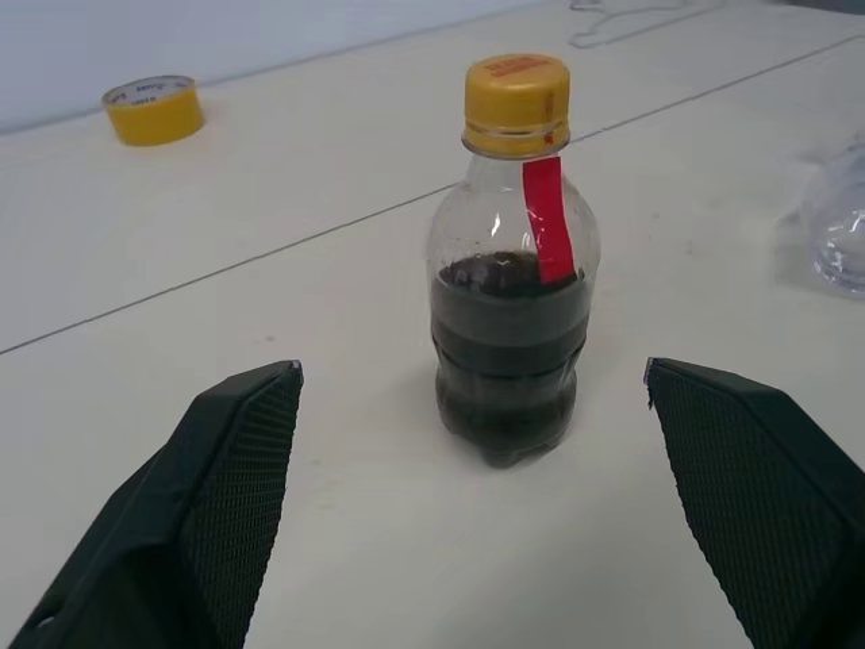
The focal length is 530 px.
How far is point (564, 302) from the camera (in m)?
0.166
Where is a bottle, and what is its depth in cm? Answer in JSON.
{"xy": [515, 242], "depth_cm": 15.7}
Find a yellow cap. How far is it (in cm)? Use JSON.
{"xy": [518, 93], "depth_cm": 13.2}
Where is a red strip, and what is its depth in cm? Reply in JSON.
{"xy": [542, 175], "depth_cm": 14.7}
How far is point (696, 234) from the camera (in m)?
0.324
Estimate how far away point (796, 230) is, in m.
0.320
